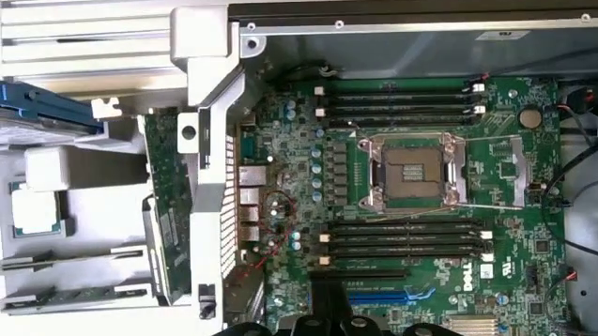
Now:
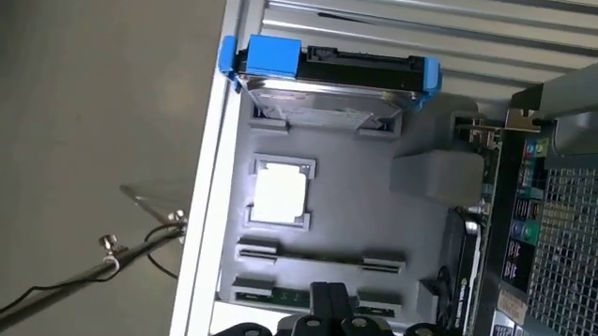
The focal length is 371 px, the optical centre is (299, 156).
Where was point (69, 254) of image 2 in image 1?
hidden
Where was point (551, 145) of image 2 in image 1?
hidden
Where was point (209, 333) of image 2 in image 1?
out of view
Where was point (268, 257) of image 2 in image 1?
[28, 266]
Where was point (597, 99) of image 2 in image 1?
hidden
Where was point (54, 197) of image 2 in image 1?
out of view
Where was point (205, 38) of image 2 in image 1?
hidden
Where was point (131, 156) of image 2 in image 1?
hidden
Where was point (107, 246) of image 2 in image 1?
out of view
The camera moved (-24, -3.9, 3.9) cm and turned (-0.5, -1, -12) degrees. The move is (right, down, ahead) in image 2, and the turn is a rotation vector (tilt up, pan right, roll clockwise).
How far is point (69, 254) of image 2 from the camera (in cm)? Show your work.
Same point in image 1: hidden, so can't triangulate
Estimated depth: about 118.8 cm
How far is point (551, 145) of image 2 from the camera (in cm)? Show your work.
Same point in image 1: hidden, so can't triangulate
Estimated depth: about 28.4 cm
